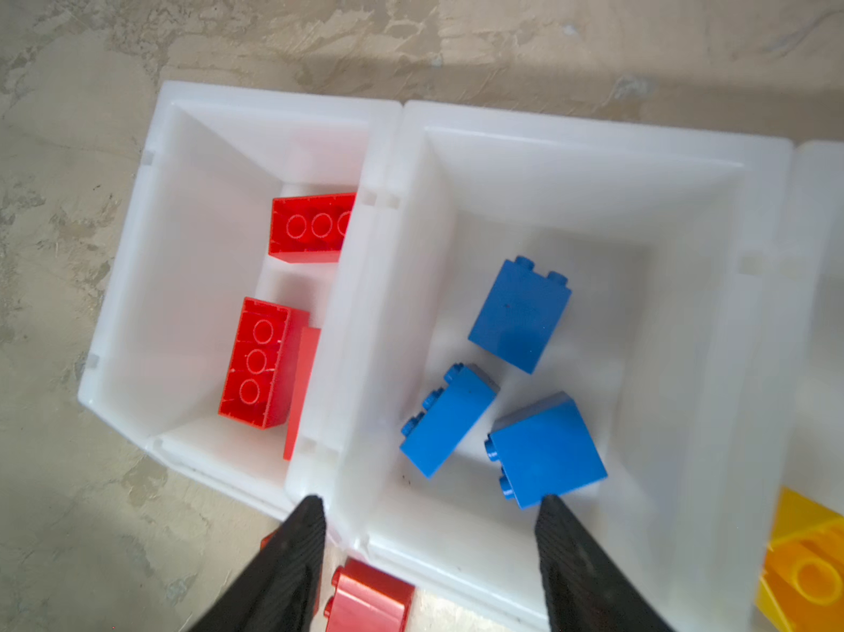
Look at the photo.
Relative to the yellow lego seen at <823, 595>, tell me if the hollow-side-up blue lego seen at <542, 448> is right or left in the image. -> left
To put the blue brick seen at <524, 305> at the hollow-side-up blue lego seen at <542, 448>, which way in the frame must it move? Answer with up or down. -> down
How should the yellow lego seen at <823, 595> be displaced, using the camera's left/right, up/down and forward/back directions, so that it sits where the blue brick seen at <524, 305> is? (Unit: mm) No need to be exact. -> left 89, up 91, forward 39
